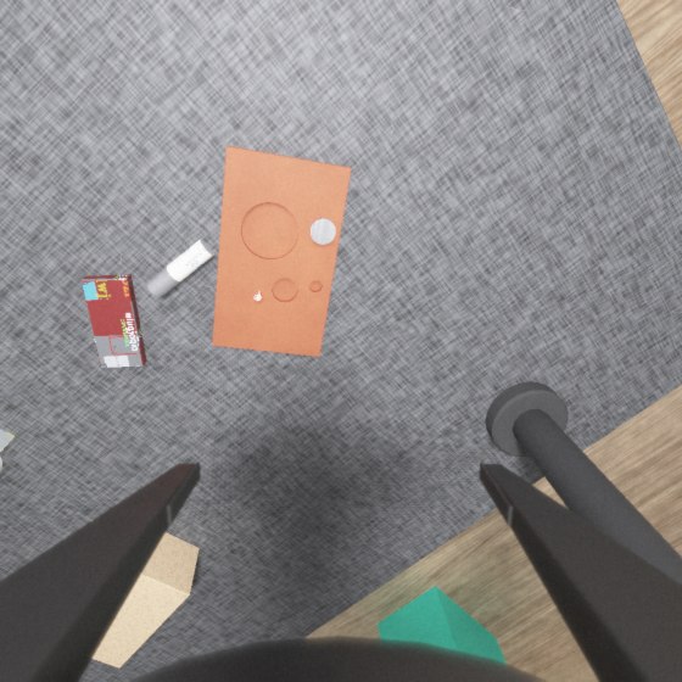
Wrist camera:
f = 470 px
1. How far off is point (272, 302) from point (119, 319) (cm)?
14
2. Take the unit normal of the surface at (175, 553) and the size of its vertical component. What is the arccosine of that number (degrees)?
90
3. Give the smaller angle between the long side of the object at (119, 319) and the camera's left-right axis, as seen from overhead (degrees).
90
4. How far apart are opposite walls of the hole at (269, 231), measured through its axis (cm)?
5
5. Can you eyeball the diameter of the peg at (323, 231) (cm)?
2
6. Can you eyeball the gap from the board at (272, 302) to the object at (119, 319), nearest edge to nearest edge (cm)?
7
